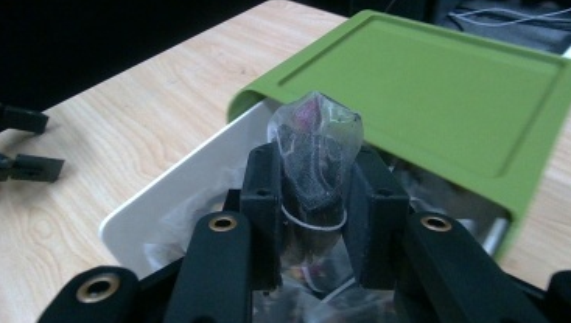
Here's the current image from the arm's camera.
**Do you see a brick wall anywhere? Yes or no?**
No

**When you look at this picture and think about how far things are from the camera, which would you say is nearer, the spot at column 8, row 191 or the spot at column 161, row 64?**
spot at column 8, row 191

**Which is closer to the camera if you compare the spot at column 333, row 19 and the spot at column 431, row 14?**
spot at column 333, row 19

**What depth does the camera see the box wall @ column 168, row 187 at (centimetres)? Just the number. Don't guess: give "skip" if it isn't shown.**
16.9

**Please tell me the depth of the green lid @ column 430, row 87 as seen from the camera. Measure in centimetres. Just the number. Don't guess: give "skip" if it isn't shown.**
18.2

